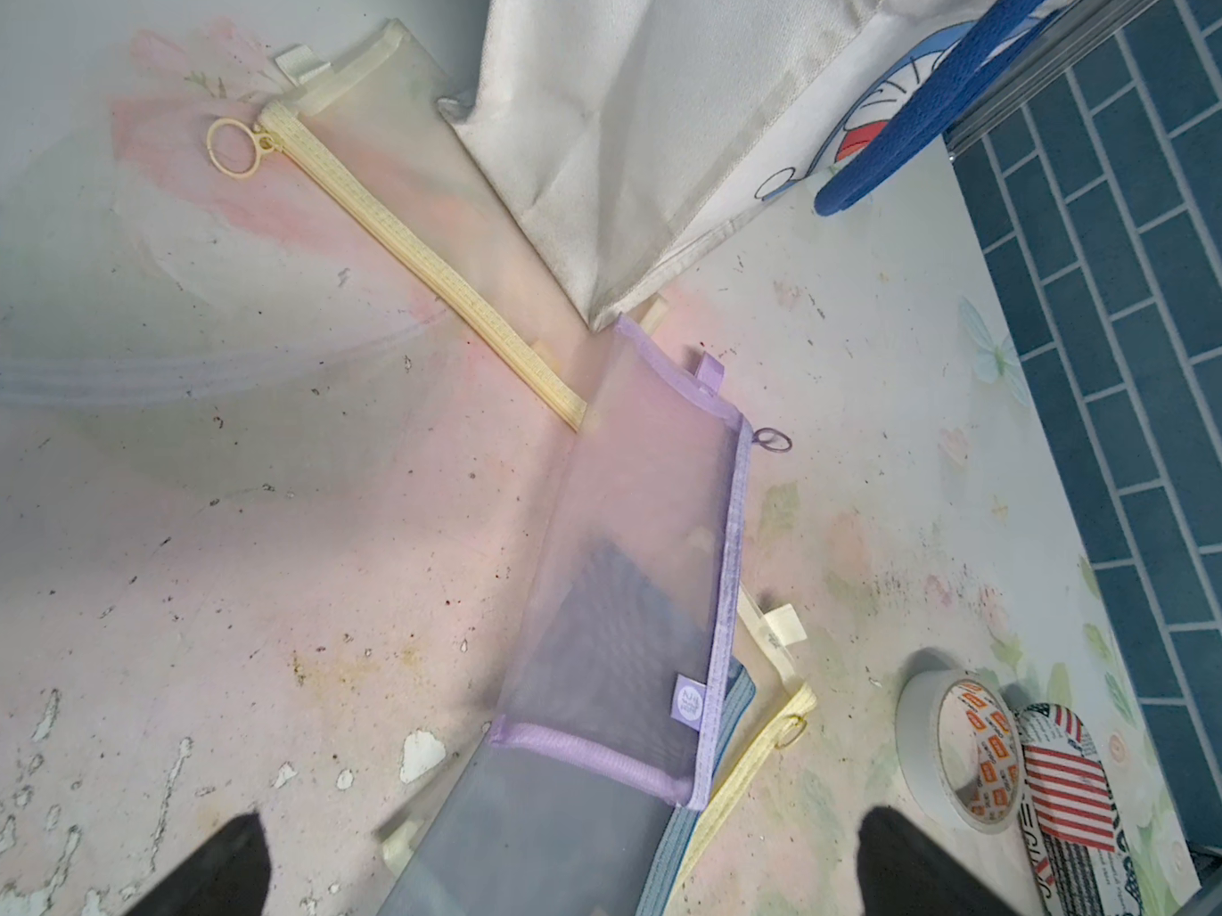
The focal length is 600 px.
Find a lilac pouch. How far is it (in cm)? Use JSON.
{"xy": [620, 666], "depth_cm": 31.5}
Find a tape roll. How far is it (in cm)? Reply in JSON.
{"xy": [941, 706], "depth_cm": 41.6}
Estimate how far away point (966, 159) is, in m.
0.718
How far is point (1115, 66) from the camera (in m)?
0.595
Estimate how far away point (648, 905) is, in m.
0.284
